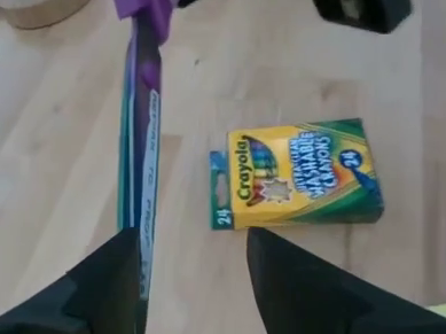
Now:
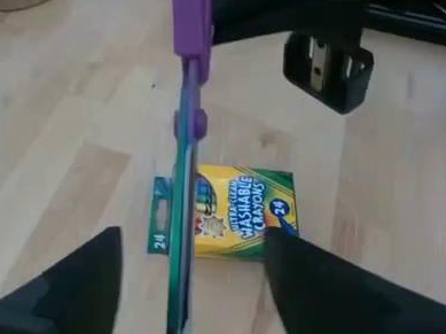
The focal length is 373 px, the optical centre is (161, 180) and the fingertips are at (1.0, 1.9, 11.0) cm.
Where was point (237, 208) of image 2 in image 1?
[302, 167]
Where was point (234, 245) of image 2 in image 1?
[302, 207]
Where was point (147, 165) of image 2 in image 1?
[201, 142]
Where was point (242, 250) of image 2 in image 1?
[312, 212]
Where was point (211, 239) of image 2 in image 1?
[276, 205]
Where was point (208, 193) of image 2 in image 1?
[266, 157]
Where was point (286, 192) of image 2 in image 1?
[356, 140]
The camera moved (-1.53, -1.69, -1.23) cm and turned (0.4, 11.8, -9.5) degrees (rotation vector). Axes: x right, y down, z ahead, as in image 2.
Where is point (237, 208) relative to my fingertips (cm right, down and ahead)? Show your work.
Match in image 1: (302, 167)
Lens distortion: small
Without the rotation = (302, 167) rotated by (-0.4, -11.8, 9.5) degrees = (220, 186)
Disparity in y = 186 - 208 = -22 px
Pixels from centre = 186 - 180 = 6 px
Depth = (focal length * move down - pixels from centre * move ahead) / disparity = (373 * (-1.69) - 6 * (-1.23)) / (-22) = (-630.37 - (-7.38)) / (-22) = -622.99 / (-22) = 28.3 cm
Right of the camera = (x - centre x) * depth / focal length = (237 - 161) * 28.3 / 373 = 5.8 cm
Down from the camera = (y - centre y) * depth / focal length = (208 - 180) * 28.3 / 373 = 2.1 cm
Offset = (right, down, depth) - fingertips = (5.8, 2.1, 28.3) - (1.0, 1.9, 11.0) = (4.8, 0.2, 17.3) cm
Between the fingers? no
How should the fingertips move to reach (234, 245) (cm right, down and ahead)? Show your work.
Match in image 1: (302, 207)
Lens distortion: small
Without the rotation = (302, 207) rotated by (-0.4, -11.8, 9.5) degrees = (214, 224)
Disparity in y = 224 - 245 = -21 px
Pixels from centre = 224 - 180 = 44 px
Depth = (focal length * move down - pixels from centre * move ahead) / disparity = (373 * (-1.69) - 44 * (-1.23)) / (-21) = (-630.37 - (-54.12)) / (-21) = -576.25 / (-21) = 27.4 cm
Right of the camera = (x - centre x) * depth / focal length = (234 - 161) * 27.4 / 373 = 5.4 cm
Down from the camera = (y - centre y) * depth / focal length = (245 - 180) * 27.4 / 373 = 4.8 cm
Offset = (right, down, depth) - fingertips = (5.4, 4.8, 27.4) - (1.0, 1.9, 11.0) = (4.4, 2.9, 16.4) cm
Between the fingers? no
